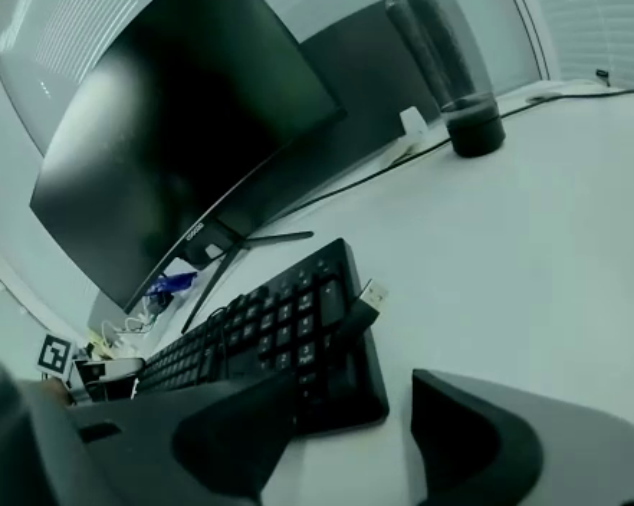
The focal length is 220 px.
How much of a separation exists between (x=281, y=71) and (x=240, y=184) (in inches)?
6.97

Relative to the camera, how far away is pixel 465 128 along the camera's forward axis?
7.53 inches

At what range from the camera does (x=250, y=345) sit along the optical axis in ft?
0.48

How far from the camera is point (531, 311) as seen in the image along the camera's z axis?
0.268ft

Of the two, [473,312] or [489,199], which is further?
[489,199]

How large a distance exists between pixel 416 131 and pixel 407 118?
1.16 inches

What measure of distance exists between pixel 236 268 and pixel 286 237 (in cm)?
15.5

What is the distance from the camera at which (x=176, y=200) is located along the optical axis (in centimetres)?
33.3

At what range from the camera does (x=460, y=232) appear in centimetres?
15.2

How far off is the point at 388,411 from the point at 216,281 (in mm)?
413

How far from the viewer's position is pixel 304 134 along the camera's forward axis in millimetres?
302

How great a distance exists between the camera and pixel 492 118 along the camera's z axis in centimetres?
17.0

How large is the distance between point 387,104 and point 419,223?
287mm

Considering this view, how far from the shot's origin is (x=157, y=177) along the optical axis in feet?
1.03

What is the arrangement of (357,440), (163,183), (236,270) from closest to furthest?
(357,440) < (163,183) < (236,270)

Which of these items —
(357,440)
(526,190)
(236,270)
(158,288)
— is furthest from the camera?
(158,288)

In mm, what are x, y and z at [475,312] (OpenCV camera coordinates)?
(92, 35, 105)

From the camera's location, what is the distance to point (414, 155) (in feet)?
0.94

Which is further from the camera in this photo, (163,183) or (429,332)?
(163,183)

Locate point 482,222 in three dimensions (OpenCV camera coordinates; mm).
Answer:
(131, -26, 143)

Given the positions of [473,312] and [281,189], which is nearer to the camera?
[473,312]

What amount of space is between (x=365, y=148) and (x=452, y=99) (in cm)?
22.1

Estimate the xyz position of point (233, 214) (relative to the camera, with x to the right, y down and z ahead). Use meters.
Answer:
(-0.193, -0.087, 0.491)
